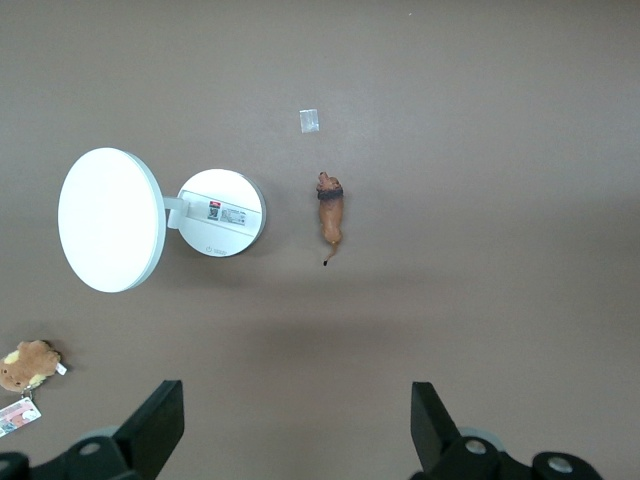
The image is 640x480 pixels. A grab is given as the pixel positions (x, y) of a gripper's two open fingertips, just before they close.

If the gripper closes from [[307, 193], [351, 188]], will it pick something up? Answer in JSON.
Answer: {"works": true}

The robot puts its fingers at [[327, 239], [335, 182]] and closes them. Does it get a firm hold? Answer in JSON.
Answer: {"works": false, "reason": "finger_hits_object"}

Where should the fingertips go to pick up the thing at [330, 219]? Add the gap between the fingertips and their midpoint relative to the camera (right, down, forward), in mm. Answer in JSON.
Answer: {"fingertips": [[312, 209], [350, 208]], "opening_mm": 50, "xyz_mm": [11, -48, 518]}

